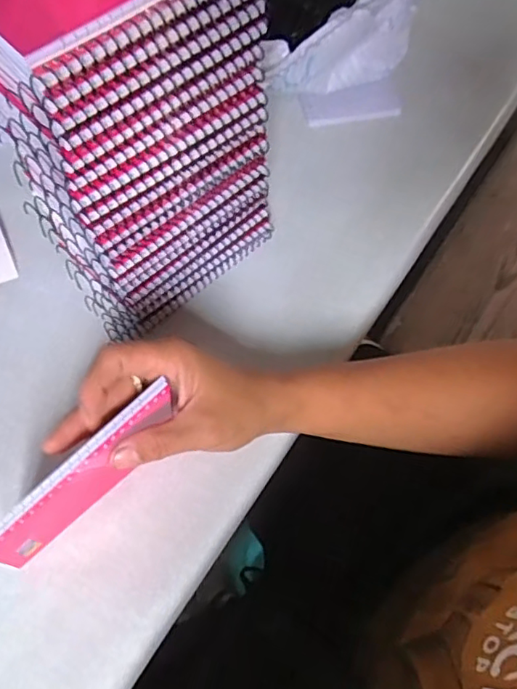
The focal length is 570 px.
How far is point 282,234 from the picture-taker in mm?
464

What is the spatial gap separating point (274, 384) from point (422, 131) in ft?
1.009

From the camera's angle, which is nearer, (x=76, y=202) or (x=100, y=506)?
(x=76, y=202)

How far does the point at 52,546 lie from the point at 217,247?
235 millimetres

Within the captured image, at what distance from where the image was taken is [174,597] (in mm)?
329

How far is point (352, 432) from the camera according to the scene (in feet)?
1.229

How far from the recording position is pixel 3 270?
427 millimetres

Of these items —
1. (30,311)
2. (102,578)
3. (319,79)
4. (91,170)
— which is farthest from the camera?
(319,79)

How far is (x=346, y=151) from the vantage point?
1.684ft

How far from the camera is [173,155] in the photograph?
12.89 inches

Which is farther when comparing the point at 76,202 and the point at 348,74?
the point at 348,74

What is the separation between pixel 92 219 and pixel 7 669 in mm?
263

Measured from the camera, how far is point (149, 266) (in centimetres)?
37.2

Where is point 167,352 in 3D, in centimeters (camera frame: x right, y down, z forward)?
(-5.2, 0.5, 31.3)

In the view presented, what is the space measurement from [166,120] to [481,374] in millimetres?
235

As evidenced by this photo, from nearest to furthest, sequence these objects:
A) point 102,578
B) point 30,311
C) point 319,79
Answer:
1. point 102,578
2. point 30,311
3. point 319,79

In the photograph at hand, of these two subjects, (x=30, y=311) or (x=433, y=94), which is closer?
(x=30, y=311)

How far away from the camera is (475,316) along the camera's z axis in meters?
1.206

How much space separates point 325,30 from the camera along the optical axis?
0.466 meters

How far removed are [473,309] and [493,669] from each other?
1.015m

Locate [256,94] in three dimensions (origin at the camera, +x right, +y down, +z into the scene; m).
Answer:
(-0.005, -0.143, 0.345)

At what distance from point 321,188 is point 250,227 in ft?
0.297

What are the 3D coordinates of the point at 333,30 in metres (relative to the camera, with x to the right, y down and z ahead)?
(0.051, -0.233, 0.461)
